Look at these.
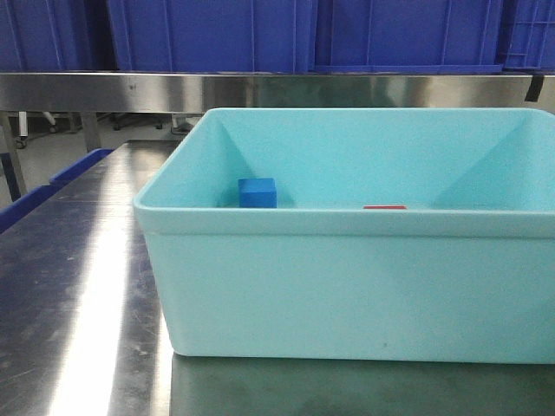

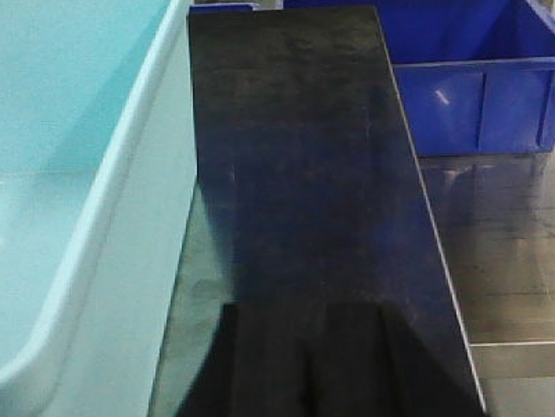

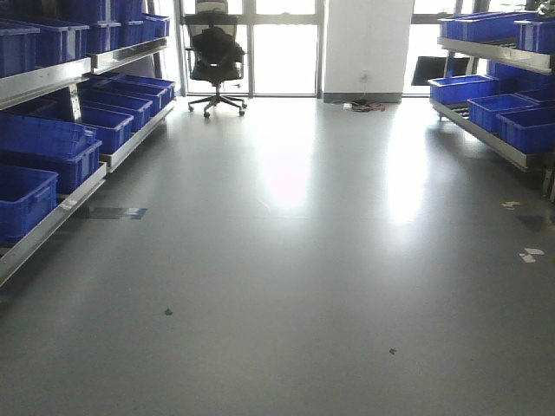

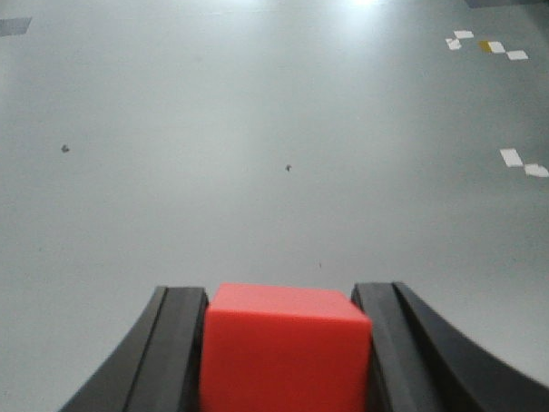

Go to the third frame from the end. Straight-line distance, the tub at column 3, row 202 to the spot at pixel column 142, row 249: 151 mm.
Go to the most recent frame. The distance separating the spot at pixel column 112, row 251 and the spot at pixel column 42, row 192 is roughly 331 mm.
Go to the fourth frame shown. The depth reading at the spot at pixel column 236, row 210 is 1266 mm.
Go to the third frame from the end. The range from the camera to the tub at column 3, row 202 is 350 mm.
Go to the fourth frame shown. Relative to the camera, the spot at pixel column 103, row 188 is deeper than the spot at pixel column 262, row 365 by 1265 mm.
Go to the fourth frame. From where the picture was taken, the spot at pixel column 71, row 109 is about 1550 mm away.
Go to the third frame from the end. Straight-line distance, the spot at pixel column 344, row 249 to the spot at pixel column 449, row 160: 907 mm.
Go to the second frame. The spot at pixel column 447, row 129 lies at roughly 1149 mm from the camera.
